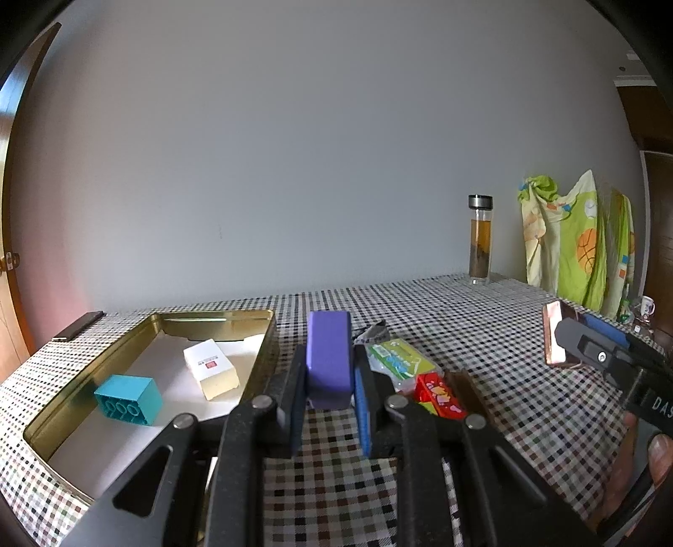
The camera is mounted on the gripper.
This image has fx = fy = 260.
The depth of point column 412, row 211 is 22.5 inches.
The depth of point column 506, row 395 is 7.6 inches.
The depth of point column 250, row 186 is 19.4 inches.
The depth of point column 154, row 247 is 19.0 inches.
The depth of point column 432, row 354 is 11.3 inches.
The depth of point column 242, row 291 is 21.6 inches.
